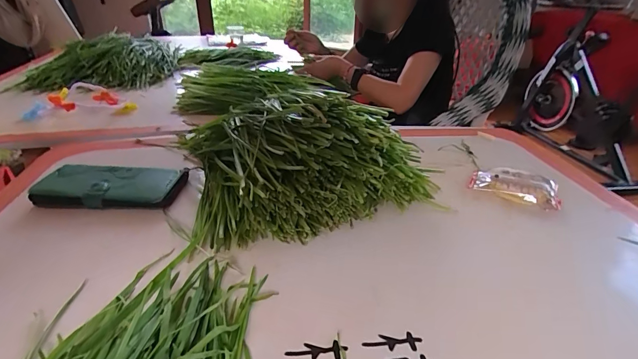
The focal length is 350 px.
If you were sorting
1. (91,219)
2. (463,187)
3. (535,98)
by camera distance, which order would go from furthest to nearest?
(535,98) > (463,187) > (91,219)

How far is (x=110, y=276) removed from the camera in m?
0.314

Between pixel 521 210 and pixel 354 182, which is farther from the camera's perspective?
pixel 521 210

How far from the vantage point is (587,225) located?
40.4 centimetres

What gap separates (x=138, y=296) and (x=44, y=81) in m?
0.777

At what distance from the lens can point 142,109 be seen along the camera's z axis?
2.490 feet

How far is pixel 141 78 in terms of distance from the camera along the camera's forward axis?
842mm

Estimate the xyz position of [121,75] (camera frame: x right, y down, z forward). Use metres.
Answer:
(-0.468, -0.246, 0.823)

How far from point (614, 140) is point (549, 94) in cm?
53.3

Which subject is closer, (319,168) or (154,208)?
(319,168)

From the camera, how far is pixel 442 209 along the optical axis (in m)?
0.413

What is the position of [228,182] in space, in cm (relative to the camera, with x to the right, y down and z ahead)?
(-10.1, 0.3, 38.6)

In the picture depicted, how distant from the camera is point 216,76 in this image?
718 mm

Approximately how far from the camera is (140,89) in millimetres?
808

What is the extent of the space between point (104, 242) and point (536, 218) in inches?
19.17

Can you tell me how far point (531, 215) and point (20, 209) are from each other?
0.602 meters

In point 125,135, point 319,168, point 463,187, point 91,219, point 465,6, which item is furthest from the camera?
point 465,6

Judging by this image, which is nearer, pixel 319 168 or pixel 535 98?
pixel 319 168

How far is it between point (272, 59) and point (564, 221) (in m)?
0.955

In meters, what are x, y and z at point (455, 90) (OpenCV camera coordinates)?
(0.483, -0.316, 1.226)

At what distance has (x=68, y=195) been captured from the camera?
0.399 meters

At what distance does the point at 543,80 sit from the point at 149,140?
259.7cm

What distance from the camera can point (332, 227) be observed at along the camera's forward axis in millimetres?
373
